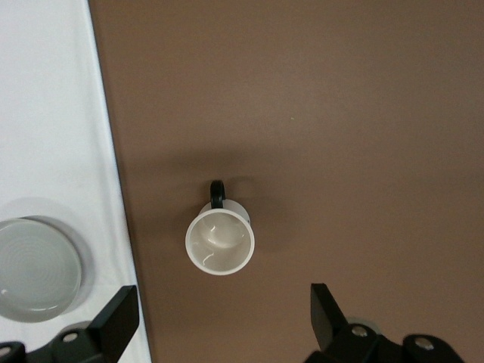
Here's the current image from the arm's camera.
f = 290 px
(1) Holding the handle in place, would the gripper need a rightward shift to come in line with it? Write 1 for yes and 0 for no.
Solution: 0
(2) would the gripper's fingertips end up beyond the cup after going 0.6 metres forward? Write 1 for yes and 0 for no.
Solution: 1
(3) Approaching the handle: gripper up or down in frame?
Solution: Up.
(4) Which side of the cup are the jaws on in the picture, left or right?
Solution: Right.
